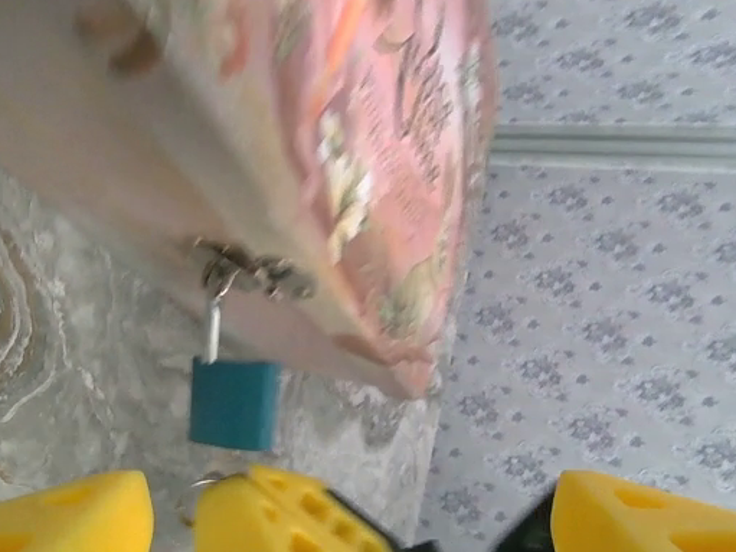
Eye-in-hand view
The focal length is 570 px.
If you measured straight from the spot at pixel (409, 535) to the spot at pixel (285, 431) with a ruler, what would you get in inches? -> Approximately 13.4 in.
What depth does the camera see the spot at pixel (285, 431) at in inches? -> I'd say 12.3 in.
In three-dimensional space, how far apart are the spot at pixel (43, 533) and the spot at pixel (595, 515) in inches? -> Roughly 2.8 in.
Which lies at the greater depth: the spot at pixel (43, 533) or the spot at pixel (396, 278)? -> It's the spot at pixel (396, 278).
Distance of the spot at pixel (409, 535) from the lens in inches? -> Its depth is about 23.0 in.
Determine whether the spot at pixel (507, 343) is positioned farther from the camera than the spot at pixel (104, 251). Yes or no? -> yes
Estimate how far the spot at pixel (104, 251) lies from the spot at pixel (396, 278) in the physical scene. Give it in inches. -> Somewhere around 3.9 in.
